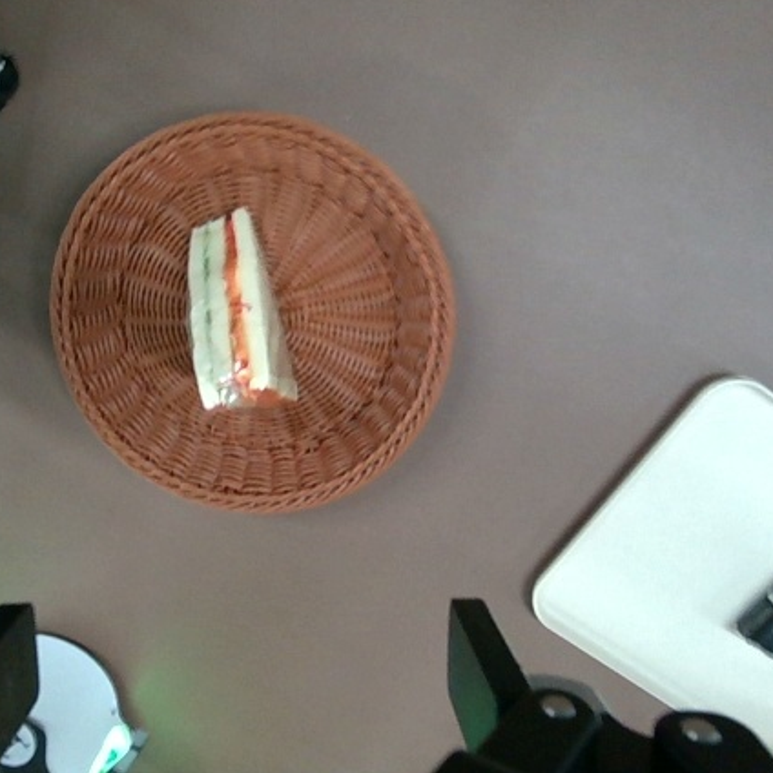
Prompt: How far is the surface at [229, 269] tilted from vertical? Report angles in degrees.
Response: 46

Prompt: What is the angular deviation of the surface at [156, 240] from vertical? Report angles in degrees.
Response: 85

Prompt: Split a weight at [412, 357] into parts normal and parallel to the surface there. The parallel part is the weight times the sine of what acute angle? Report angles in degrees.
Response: 62

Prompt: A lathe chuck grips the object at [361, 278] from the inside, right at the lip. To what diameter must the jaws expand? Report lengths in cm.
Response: 27.5

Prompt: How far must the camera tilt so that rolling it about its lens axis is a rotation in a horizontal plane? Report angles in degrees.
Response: 16

